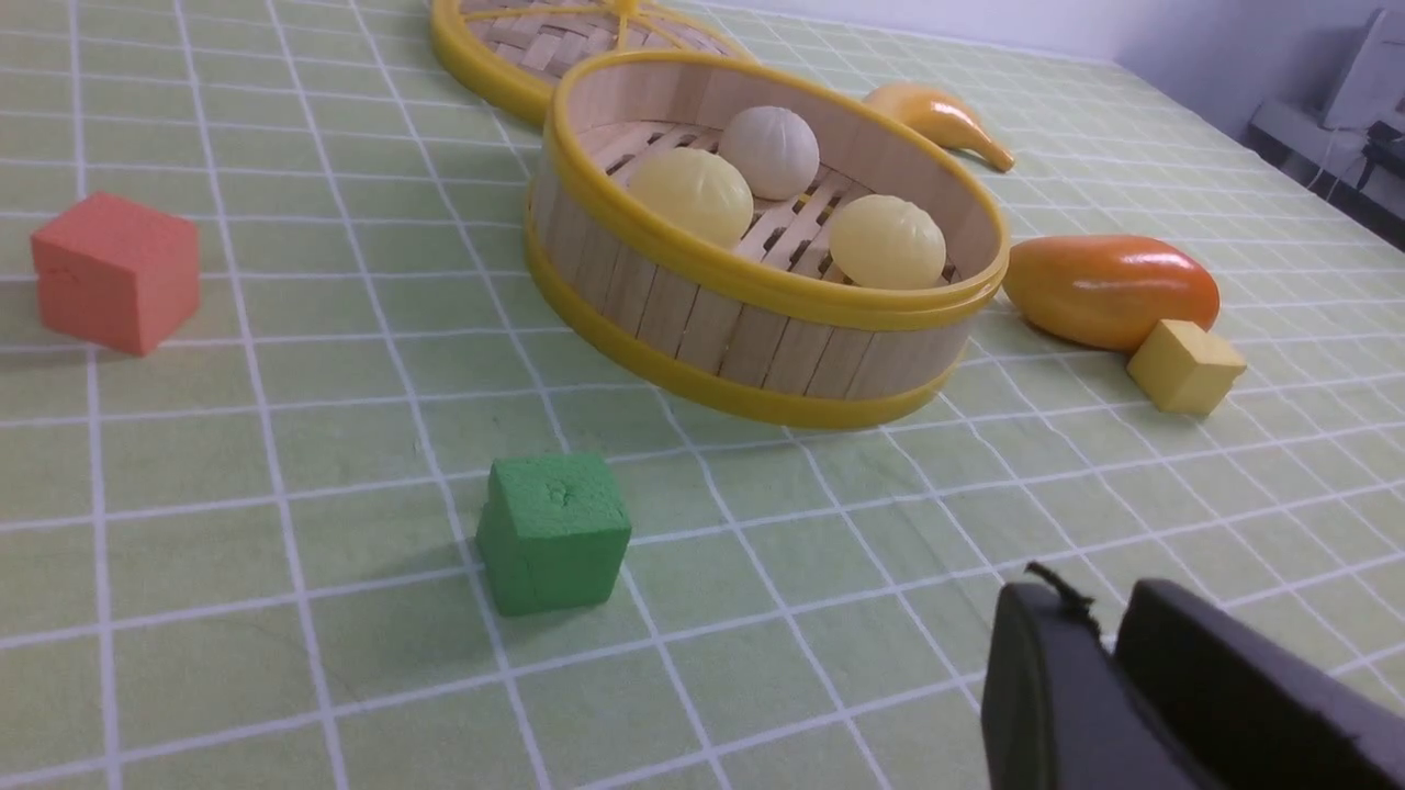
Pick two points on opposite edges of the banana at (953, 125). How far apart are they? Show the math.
Real span ≈ 10.8 cm
Edge pixels: (885, 86), (1014, 160)
Apparent span = √((1014 - 885)² + (160 - 86)²) = 149 px
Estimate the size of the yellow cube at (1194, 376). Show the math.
Real span ≈ 4.7 cm
Edge pixels: (1146, 340), (1222, 398)
Apparent span = √((1222 - 1146)² + (398 - 340)²) = 96 px
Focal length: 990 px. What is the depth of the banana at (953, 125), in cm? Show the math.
Distance = focal length · real span / apparent span = 990 · 10.8 / 149 = 71.8 cm
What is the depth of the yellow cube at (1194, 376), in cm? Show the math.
Distance = focal length · real span / apparent span = 990 · 4.7 / 96 = 48.5 cm
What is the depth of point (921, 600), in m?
0.345
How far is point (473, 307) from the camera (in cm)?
39.8
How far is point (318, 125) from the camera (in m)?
0.469
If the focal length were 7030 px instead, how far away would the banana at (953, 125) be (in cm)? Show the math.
Distance = focal length · real span / apparent span = 7030 · 10.8 / 149 = 509.6 cm
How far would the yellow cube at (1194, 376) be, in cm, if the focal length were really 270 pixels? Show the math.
Distance = focal length · real span / apparent span = 270 · 4.7 / 96 = 13.2 cm
